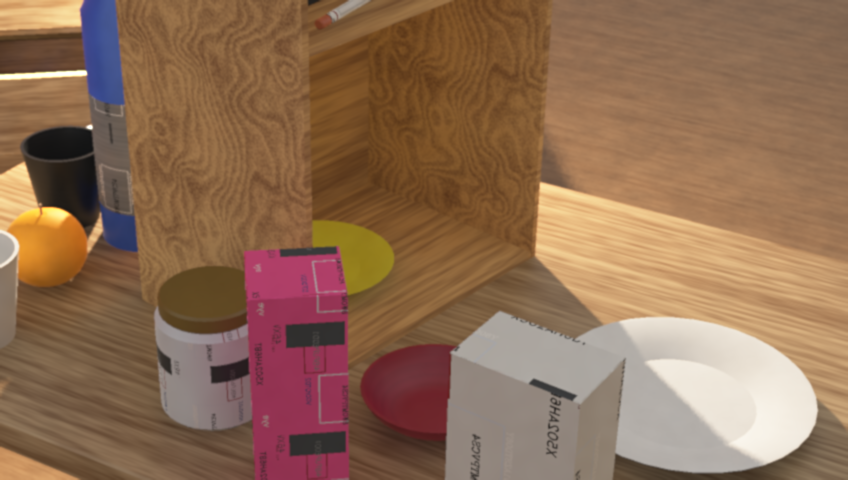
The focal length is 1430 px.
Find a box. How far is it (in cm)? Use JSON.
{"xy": [298, 363], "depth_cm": 98.7}
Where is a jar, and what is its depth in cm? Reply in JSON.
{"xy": [204, 348], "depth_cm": 109.0}
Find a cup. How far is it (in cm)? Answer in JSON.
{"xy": [64, 176], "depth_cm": 137.1}
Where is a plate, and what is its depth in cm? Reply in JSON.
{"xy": [704, 395], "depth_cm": 118.5}
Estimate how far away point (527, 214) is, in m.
1.364
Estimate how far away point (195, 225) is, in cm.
120.3
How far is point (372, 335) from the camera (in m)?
1.249
